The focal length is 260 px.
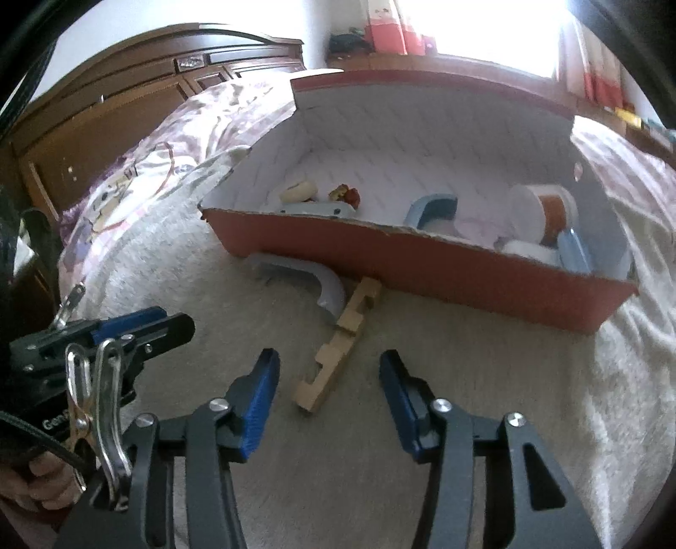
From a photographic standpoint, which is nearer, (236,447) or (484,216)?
(236,447)

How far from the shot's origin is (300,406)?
4.67 inches

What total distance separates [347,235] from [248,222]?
0.203ft

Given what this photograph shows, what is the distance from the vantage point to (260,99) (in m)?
0.55

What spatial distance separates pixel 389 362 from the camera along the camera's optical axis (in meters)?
0.10

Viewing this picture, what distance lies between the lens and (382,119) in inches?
8.07

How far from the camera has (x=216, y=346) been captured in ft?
0.49

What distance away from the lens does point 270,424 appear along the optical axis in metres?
0.12

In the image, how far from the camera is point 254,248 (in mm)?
166

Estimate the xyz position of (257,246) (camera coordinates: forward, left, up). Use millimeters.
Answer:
(162, 45, 28)

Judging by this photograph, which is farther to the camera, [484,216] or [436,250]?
[484,216]

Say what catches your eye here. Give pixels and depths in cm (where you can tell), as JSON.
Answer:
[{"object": "dark wooden headboard", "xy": [126, 105]}, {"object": "red cardboard box", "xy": [422, 262], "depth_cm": 11.3}]

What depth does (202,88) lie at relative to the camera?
76.8 cm

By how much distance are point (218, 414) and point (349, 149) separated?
10.48 inches

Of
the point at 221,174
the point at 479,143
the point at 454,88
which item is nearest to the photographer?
the point at 454,88

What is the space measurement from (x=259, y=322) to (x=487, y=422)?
13.0 centimetres

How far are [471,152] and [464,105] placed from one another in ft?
0.16

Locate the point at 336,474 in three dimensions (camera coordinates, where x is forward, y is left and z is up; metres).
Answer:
(0.096, -0.004, -0.084)
